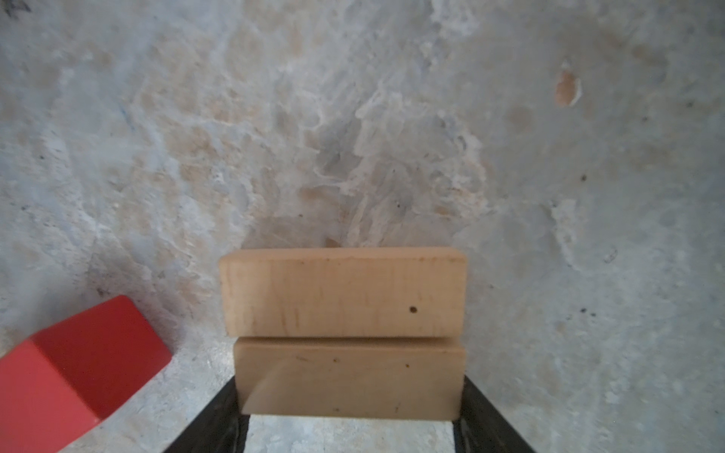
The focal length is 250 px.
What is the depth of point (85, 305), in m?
0.098
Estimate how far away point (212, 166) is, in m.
0.087
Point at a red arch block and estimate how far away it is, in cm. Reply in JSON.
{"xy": [78, 364], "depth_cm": 7.3}
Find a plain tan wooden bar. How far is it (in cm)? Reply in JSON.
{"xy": [349, 376], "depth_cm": 8.1}
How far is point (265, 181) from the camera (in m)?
0.087
